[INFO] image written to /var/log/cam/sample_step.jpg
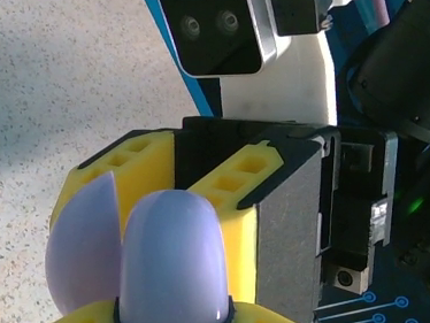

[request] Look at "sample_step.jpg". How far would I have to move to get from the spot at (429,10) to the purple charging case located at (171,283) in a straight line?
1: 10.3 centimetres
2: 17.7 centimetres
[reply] 2
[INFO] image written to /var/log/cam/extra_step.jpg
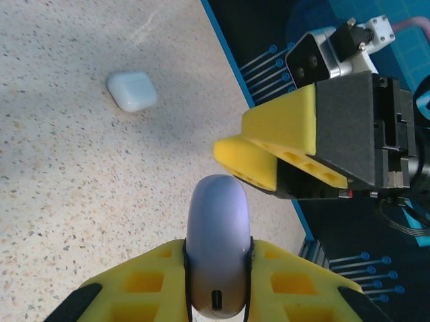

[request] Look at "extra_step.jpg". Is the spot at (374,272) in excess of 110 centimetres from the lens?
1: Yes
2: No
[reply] 2
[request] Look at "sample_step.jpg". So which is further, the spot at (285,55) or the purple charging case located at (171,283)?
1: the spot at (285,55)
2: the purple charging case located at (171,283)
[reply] 1
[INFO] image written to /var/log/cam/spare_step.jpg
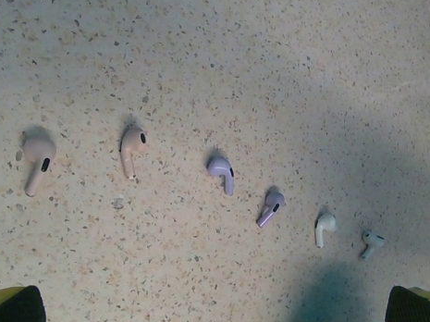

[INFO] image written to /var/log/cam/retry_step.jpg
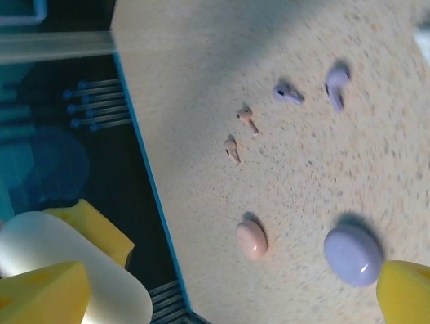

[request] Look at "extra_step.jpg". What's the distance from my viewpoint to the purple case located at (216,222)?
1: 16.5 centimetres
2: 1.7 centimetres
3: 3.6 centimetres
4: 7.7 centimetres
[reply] 4
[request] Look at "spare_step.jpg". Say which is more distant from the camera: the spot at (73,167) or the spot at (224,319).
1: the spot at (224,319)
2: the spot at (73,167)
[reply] 1
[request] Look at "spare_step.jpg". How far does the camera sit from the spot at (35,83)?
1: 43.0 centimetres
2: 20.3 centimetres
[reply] 2
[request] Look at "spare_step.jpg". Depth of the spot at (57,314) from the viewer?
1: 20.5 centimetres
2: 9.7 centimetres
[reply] 1
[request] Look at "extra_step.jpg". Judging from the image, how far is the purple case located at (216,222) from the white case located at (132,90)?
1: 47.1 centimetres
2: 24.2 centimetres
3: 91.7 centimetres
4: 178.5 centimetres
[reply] 2
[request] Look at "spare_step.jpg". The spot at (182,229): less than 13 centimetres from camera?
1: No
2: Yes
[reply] 1
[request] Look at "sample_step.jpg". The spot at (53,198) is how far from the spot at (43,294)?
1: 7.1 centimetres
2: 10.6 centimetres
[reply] 1
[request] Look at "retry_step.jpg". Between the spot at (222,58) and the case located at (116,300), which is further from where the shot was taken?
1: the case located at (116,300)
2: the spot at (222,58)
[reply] 2
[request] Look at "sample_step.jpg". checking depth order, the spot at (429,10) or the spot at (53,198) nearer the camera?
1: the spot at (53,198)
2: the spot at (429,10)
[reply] 2
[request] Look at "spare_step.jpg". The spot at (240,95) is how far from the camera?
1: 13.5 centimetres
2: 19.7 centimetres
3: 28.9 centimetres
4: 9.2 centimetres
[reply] 3
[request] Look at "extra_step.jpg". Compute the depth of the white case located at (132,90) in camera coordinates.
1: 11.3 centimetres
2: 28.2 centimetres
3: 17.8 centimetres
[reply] 2
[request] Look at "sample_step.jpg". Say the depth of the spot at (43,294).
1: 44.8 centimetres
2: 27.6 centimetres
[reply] 2
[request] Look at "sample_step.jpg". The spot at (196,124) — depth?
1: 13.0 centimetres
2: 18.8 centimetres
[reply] 2
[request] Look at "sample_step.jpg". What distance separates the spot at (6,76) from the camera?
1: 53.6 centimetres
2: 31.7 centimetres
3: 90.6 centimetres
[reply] 2
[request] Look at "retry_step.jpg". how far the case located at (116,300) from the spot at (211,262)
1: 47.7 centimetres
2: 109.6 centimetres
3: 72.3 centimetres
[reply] 1
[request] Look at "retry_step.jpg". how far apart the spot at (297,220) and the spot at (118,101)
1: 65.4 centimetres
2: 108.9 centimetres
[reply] 1
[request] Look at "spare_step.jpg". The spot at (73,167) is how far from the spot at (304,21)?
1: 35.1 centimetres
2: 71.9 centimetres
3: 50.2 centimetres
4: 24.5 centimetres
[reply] 4
